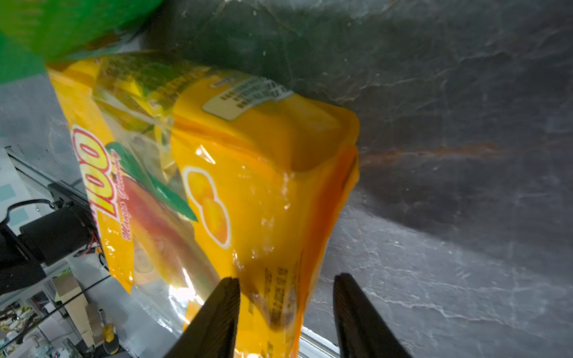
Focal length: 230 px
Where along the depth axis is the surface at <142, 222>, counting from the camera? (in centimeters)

It's about 12.5 centimeters away.

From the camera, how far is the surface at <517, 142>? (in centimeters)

Close to 8.0 centimeters.

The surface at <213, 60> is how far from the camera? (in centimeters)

I'd say 12.8 centimeters.

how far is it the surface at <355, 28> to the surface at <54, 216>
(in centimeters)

It comes to 43.8 centimeters.

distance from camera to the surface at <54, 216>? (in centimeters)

It's 32.3 centimeters away.

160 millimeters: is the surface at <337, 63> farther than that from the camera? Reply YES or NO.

NO

